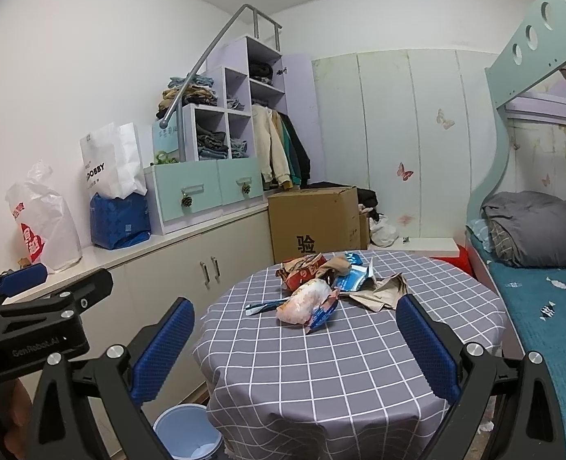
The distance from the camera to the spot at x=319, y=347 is thirty-four centimetres.
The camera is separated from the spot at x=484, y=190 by one hundred thirty-five centimetres.
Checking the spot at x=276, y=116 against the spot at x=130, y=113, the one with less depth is the spot at x=130, y=113.
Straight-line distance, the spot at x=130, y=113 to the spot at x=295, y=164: one hundred seven centimetres.
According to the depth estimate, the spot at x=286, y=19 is one hundred seventy centimetres from the camera.
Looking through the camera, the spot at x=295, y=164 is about one hundred sixty-one centimetres away.
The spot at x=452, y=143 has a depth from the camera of one hundred forty-one centimetres.
